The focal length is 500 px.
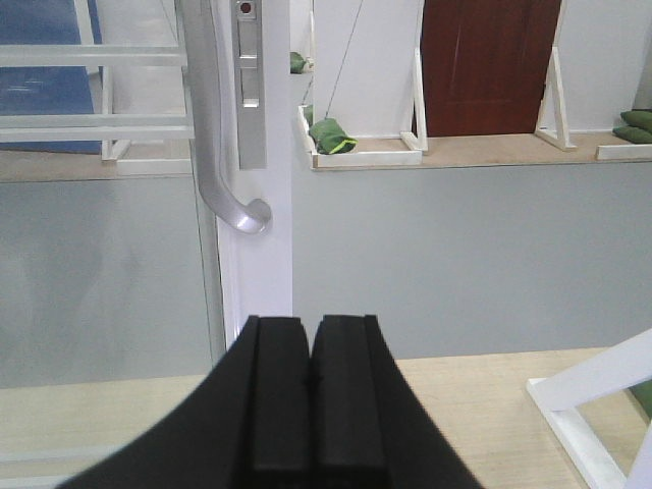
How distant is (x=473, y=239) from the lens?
7.005 ft

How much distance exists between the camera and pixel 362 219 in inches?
90.81

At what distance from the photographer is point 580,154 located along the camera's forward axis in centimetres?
308.3

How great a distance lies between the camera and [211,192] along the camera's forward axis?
1.275 ft

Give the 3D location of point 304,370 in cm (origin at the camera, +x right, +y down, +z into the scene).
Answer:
(-0.2, 2.8, 9.5)

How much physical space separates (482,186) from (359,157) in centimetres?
69.3

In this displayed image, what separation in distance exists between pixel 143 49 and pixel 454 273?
5.265 ft

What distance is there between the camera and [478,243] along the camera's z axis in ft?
6.91

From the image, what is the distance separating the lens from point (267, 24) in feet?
1.22

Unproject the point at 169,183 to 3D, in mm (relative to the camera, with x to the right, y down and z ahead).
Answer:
(-151, -41, 521)

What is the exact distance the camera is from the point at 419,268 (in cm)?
192.1

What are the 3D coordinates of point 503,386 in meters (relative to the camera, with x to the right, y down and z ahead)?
(0.466, 0.404, 1.261)

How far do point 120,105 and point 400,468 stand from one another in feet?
1.50

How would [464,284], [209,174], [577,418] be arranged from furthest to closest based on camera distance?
[464,284], [577,418], [209,174]

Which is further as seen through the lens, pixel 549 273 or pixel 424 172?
pixel 424 172

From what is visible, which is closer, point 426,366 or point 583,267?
point 426,366

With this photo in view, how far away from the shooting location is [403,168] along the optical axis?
9.579 ft

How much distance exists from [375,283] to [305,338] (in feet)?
5.69

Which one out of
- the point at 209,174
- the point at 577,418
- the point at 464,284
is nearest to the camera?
the point at 209,174

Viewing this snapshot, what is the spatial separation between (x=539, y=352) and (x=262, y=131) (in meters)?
1.26

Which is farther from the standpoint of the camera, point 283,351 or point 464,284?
point 464,284

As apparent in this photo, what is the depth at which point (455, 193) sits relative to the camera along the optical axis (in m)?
2.59

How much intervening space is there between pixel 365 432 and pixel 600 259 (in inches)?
86.13
